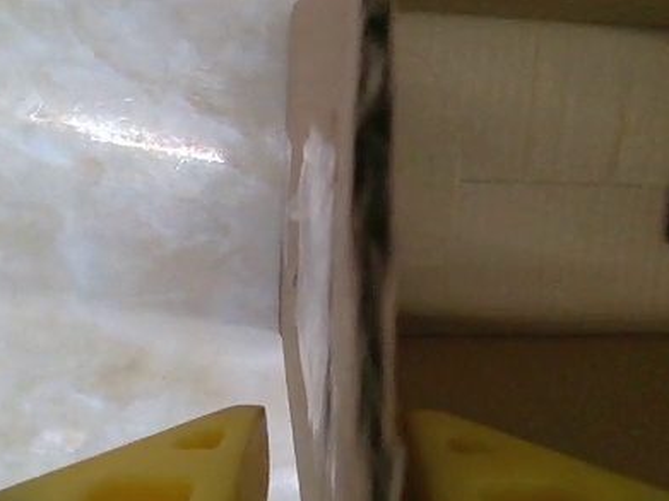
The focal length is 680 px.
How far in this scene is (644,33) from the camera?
0.852 feet

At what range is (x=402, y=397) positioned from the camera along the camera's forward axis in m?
0.231

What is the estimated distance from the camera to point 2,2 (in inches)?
9.68

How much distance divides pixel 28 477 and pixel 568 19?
282mm

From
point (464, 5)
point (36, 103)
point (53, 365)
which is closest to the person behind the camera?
point (464, 5)

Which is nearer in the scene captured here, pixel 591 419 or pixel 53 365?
pixel 591 419

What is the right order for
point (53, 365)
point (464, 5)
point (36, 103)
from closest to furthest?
point (464, 5) → point (36, 103) → point (53, 365)

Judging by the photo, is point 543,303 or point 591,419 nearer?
point 591,419

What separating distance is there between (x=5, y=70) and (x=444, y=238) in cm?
18.3

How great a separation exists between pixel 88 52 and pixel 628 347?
0.248 meters

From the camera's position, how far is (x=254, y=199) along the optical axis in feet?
0.889

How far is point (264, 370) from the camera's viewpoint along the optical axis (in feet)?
0.935

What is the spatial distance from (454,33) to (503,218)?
77mm

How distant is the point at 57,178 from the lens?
0.261 m

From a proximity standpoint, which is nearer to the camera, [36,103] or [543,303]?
[36,103]

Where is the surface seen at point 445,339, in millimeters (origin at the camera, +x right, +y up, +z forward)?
(46, -36, 281)

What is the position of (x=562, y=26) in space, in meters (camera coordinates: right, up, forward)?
(0.088, 0.086, 0.253)

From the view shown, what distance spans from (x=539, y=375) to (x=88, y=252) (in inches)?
7.12

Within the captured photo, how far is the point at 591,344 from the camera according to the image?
0.284 meters

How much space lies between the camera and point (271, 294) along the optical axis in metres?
0.279

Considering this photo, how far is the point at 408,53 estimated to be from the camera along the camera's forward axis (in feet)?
0.818

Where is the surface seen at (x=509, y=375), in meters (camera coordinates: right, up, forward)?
(0.064, -0.046, 0.253)

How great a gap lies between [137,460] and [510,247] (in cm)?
22.3
